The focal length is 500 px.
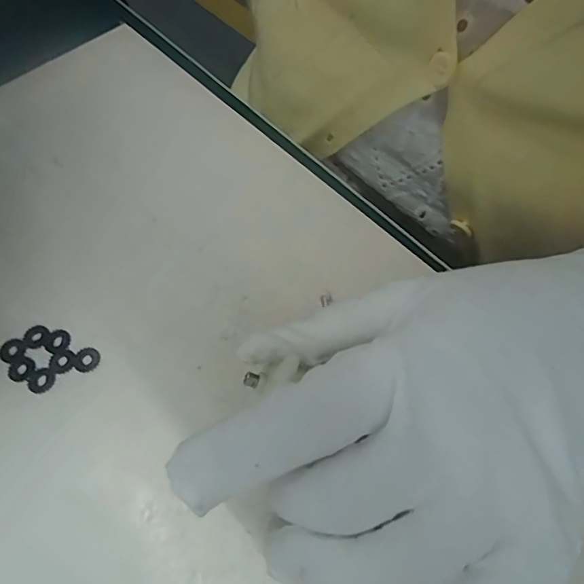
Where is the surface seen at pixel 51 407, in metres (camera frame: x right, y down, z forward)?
(-0.096, 0.046, 0.200)

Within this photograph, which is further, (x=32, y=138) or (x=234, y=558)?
(x=32, y=138)

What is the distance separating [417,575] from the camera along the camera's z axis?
0.451 ft

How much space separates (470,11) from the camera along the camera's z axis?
197 mm

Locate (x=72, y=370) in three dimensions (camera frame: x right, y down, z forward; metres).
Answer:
(-0.091, 0.033, 0.209)

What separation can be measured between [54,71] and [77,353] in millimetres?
199

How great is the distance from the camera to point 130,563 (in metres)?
0.171

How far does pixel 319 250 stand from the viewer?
0.767 ft

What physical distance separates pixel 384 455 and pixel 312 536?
3.5cm

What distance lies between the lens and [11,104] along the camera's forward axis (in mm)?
298

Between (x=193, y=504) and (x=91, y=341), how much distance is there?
0.329 feet

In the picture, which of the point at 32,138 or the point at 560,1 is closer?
the point at 560,1

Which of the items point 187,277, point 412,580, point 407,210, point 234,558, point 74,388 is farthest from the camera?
point 407,210

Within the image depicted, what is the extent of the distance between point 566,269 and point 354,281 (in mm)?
82

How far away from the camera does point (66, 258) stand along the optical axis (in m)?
0.241

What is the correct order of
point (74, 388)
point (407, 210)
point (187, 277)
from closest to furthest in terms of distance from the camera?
1. point (74, 388)
2. point (187, 277)
3. point (407, 210)

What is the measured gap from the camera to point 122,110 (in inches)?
11.44

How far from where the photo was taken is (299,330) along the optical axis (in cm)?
17.6

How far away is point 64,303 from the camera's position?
0.742 feet

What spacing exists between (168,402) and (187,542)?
52mm

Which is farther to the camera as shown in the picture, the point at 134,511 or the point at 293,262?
the point at 293,262

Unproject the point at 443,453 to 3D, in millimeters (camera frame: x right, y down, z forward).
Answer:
(41, 44, 138)

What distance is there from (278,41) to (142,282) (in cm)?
13.3
